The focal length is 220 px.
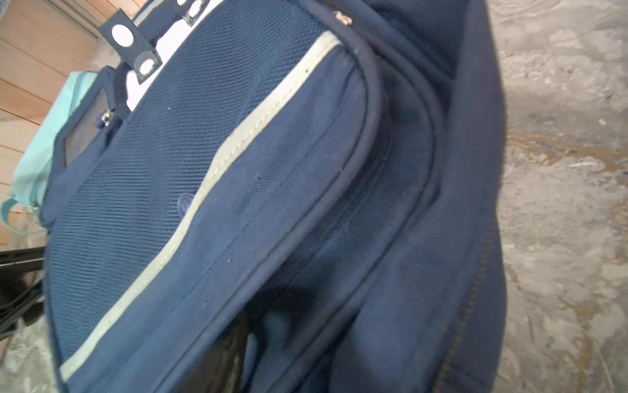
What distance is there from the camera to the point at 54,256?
0.15 metres

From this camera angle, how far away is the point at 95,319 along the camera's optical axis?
0.12 metres

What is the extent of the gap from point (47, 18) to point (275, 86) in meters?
0.79

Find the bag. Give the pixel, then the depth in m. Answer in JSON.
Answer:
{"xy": [238, 170], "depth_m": 0.095}

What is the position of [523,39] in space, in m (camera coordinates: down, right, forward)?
(-0.092, 0.146, 0.143)

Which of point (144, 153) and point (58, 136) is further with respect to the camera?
point (58, 136)

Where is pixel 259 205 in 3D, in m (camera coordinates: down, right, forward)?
(0.005, -0.016, 0.088)

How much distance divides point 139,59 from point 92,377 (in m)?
0.22

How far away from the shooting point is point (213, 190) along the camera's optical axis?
3.94 inches

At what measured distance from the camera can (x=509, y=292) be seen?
0.11 metres

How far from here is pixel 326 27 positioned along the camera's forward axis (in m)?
0.08

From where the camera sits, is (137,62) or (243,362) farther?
(137,62)

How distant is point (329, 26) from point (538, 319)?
158 mm

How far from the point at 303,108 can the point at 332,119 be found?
0.040ft

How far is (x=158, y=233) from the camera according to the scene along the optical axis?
114 mm

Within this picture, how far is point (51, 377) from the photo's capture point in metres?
0.26

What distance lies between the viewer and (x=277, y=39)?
93 millimetres

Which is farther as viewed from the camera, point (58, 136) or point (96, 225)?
point (58, 136)
